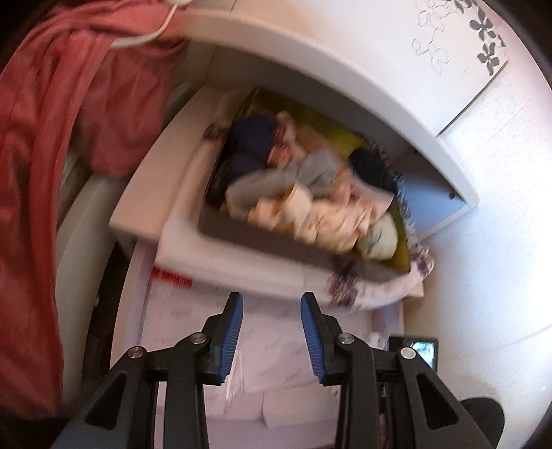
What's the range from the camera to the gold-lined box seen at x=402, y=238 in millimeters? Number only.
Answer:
298
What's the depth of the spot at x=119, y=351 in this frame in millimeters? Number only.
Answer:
167
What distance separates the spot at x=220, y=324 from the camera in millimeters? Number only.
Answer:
84
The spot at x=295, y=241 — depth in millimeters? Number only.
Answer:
208
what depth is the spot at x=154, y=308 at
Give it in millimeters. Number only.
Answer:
257
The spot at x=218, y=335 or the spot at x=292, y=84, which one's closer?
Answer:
spot at x=218, y=335
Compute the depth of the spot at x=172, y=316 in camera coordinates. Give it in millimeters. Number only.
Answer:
263
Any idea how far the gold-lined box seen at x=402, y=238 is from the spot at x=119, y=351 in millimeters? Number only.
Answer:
426
